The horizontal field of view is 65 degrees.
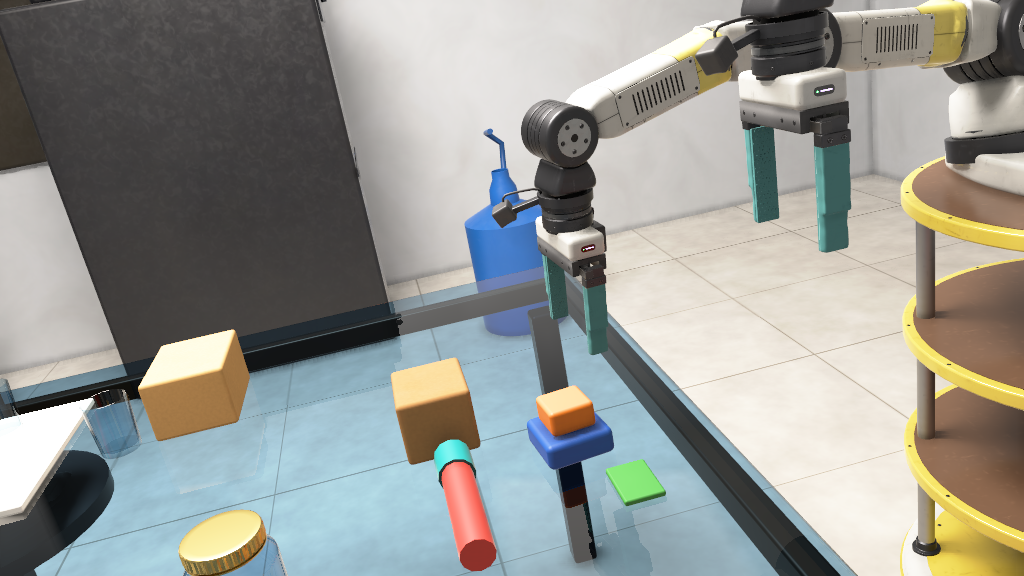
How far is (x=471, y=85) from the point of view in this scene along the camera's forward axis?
12.999ft

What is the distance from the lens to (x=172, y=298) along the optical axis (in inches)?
126.52

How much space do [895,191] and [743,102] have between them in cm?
386.1

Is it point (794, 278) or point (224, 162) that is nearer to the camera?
point (224, 162)

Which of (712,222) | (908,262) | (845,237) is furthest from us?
(712,222)

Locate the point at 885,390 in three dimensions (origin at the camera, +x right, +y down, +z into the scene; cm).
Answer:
(111.6, 30.6, 239.8)

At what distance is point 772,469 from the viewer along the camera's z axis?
2.130 m

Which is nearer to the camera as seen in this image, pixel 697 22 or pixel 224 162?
pixel 224 162

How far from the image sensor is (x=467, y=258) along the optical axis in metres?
4.227

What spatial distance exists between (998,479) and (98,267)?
3.039 metres

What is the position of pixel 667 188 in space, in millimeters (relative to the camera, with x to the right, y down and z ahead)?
(840, -537, 4333)

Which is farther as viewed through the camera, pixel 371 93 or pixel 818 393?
pixel 371 93

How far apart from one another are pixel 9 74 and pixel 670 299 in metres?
3.034

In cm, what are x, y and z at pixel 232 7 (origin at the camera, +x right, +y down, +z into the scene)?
(-102.5, -102.8, 294.1)

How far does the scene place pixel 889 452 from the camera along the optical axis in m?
2.111

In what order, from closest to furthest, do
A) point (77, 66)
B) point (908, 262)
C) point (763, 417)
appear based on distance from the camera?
point (763, 417), point (77, 66), point (908, 262)

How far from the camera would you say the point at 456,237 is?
4180 millimetres

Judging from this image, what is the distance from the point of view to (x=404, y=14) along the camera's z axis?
3.801 metres

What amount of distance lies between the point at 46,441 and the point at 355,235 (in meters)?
2.019

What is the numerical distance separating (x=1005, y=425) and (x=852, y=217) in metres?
2.713

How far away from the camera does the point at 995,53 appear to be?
3.789 feet

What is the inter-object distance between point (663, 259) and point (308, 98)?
1778mm

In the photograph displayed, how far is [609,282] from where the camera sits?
3.661 meters
